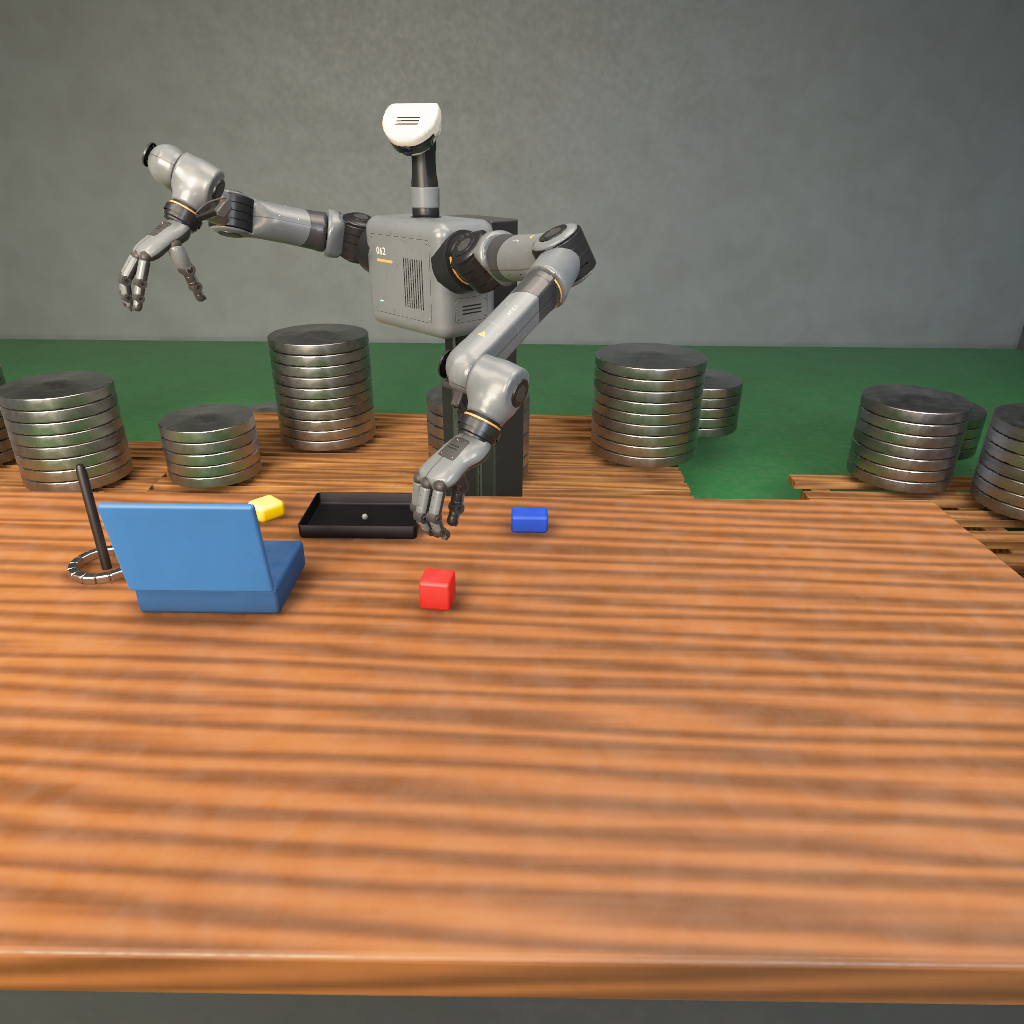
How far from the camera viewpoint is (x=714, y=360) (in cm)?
605.2

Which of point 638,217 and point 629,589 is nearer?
point 629,589

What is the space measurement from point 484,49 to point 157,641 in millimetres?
5796

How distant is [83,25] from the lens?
5.53 metres

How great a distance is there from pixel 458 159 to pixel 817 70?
2.80 m

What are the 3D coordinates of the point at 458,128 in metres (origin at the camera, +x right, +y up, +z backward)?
(-0.419, 3.001, -5.798)

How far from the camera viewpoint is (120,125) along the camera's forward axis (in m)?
5.81

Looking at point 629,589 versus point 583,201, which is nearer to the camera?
point 629,589

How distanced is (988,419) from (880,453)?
2.12 meters

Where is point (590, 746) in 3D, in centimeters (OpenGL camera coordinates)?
(9.5, -28.5, -90.1)

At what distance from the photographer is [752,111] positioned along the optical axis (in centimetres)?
572.7

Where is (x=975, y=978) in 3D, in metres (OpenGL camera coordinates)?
(0.417, -0.420, -0.666)

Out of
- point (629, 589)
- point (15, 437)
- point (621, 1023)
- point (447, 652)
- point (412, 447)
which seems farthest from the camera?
point (412, 447)

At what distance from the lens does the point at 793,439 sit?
14.368 feet

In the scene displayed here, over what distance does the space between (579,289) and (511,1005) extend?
20.060ft

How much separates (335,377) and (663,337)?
12.468 feet

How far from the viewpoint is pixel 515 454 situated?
1.97 metres

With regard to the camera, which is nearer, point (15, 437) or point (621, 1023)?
point (621, 1023)

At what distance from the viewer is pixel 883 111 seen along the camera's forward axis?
18.759ft

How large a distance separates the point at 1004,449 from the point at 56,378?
13.132 feet

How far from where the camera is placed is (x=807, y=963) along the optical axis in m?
0.66

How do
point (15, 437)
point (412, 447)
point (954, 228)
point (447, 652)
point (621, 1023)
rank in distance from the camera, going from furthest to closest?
point (954, 228)
point (412, 447)
point (15, 437)
point (447, 652)
point (621, 1023)

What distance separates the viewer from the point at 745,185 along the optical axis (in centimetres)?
595.5
